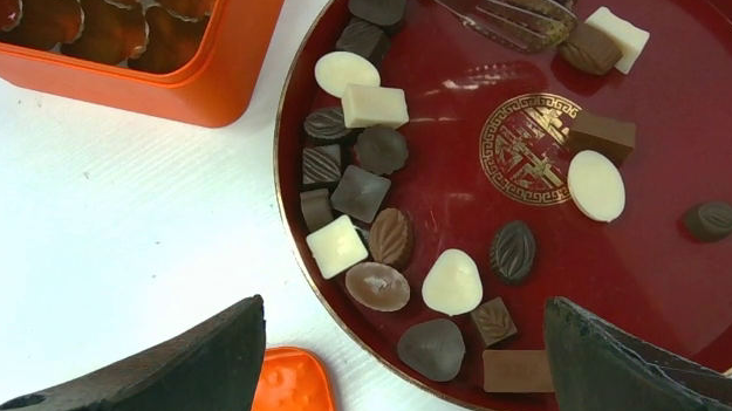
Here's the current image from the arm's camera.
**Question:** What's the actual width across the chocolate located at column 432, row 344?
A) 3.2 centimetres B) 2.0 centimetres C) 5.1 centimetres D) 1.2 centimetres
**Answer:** A)

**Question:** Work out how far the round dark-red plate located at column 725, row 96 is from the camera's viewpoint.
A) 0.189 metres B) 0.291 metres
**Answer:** B)

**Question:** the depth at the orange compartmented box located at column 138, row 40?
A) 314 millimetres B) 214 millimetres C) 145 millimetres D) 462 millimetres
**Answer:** A)

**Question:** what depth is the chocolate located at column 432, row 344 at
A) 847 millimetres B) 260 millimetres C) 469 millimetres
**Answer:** B)

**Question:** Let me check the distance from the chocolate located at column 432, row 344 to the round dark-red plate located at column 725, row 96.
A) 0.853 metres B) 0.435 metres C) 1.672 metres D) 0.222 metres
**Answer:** D)

